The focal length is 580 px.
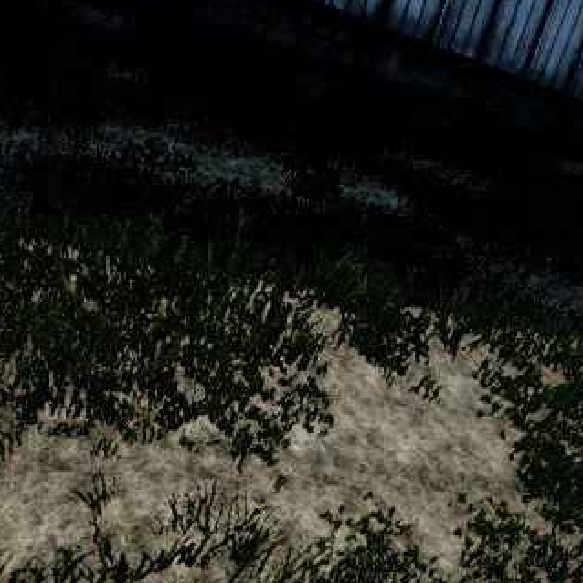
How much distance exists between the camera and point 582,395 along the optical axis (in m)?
6.68

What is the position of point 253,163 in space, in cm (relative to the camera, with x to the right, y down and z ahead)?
(-64, -214, 994)

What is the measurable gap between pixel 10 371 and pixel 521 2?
1512 centimetres

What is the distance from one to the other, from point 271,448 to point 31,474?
1673 mm

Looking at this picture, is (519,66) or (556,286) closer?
(556,286)

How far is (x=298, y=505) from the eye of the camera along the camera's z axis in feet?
14.2

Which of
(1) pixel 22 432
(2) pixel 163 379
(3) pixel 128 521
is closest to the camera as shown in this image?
(3) pixel 128 521

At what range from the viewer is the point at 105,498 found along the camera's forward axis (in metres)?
3.76

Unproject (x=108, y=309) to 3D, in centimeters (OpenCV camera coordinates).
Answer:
(-167, 18, 540)

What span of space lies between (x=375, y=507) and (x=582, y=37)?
1547 cm

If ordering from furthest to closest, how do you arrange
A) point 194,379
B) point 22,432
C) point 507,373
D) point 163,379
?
point 507,373
point 194,379
point 163,379
point 22,432

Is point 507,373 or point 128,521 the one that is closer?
point 128,521

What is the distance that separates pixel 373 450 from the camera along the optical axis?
16.6 feet

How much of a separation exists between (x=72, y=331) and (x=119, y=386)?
2.00 ft

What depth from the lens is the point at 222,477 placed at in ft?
14.2

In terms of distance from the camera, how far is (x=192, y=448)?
4458 millimetres

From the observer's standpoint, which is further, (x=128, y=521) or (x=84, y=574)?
(x=128, y=521)

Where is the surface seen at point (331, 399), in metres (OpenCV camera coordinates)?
(0.38, 1.02, 5.46)

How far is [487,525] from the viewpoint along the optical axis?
458 cm

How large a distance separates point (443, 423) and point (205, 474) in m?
2.54

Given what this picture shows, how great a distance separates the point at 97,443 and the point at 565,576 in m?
3.67

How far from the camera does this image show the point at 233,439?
184 inches

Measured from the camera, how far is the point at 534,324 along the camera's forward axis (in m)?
7.71
